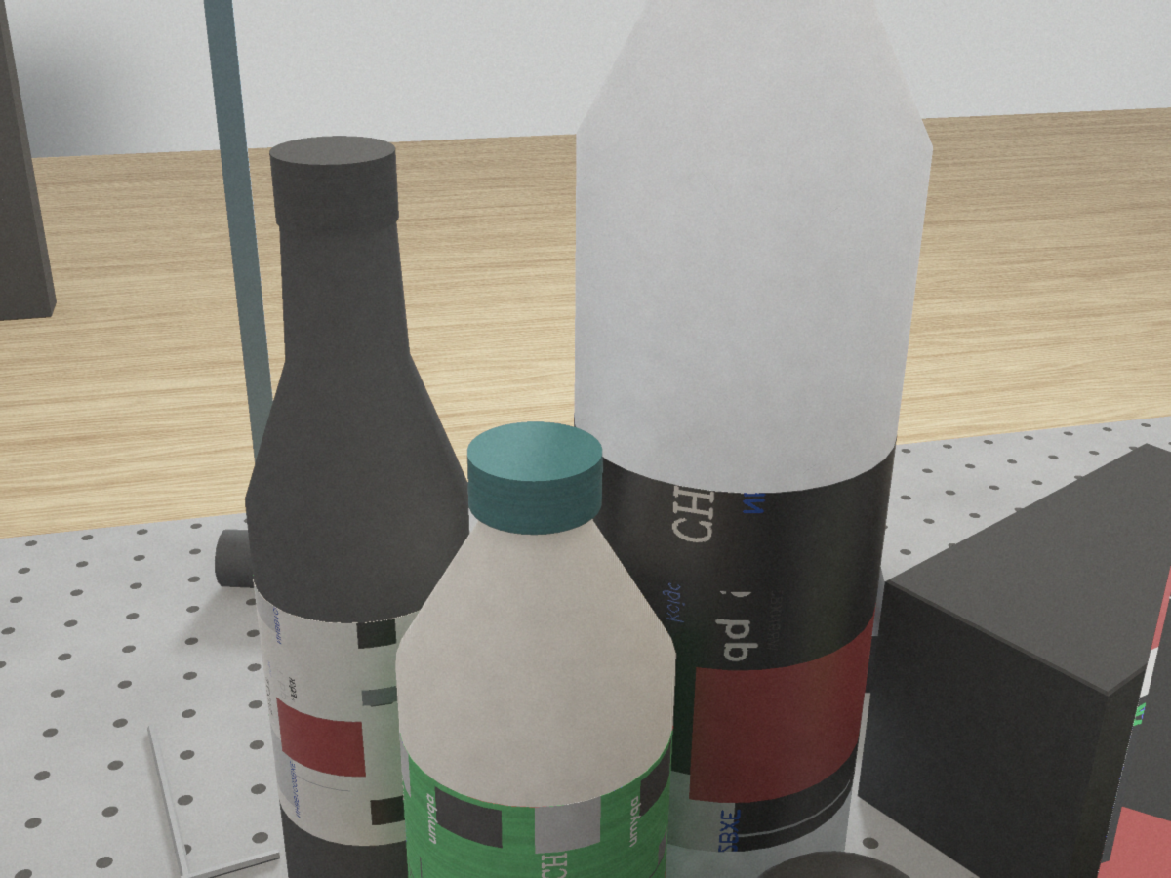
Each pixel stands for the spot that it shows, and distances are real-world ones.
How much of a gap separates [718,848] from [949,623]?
98 mm

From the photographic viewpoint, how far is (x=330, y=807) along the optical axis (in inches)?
14.41

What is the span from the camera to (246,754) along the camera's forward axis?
467 mm

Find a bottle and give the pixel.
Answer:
(344, 509)

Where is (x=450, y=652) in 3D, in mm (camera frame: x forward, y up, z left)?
(290, -47, 30)

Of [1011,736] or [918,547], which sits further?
[918,547]

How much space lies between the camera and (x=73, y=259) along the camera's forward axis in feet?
11.475

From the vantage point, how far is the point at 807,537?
0.328 metres

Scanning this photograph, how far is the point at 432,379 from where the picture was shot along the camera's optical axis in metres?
2.779

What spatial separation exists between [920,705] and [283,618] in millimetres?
202

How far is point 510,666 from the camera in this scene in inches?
11.15

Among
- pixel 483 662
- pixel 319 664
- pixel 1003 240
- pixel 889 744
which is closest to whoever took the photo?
pixel 483 662

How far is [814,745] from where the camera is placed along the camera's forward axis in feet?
1.188

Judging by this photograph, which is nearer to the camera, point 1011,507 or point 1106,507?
point 1106,507

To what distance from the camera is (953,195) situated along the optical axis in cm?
417.9

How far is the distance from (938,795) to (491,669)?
7.91 inches

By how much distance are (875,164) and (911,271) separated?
0.037 meters

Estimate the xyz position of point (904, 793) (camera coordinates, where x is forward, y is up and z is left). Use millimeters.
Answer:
(431, -117, -105)
